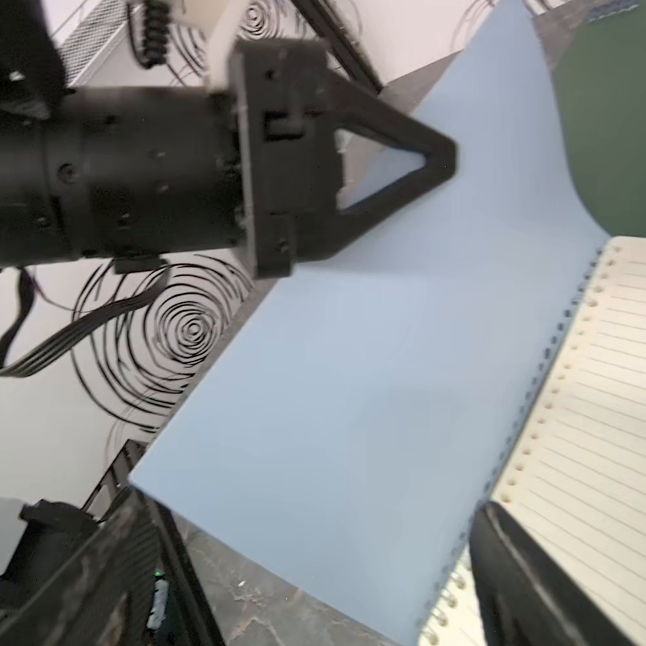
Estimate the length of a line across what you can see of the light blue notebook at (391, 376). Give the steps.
True size ≈ 25.0 cm
Edge pixels: (268, 569), (557, 117)
Size in pixels = √((557 − 268)² + (569 − 117)²) = 536 px
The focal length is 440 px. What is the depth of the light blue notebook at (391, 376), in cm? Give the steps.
Distance from the camera = focal length × true size ÷ size in pixels = 440 × 25.0 ÷ 536 = 20.5 cm
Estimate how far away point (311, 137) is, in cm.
13.4
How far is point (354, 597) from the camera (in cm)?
21.4
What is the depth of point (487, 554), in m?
0.09
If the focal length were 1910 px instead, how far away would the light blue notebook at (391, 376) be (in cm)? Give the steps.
Distance from the camera = focal length × true size ÷ size in pixels = 1910 × 25.0 ÷ 536 = 89.1 cm
